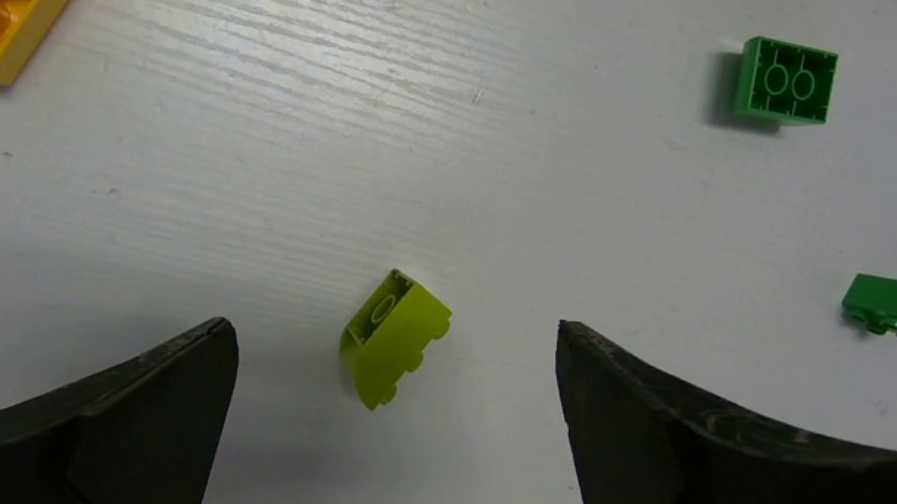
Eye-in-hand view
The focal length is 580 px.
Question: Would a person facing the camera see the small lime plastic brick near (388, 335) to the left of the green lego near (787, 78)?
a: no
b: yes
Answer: a: no

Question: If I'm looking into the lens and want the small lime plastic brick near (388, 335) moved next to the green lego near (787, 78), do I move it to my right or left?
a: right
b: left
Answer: b: left

